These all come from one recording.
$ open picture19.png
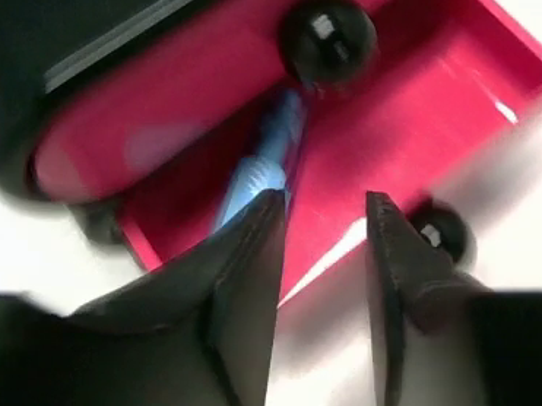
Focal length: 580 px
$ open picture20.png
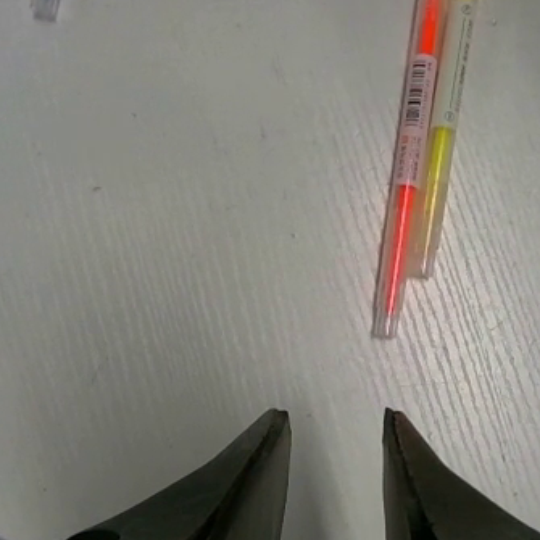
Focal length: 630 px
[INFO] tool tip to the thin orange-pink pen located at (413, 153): 118 mm
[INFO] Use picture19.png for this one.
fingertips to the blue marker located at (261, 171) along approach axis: 47 mm
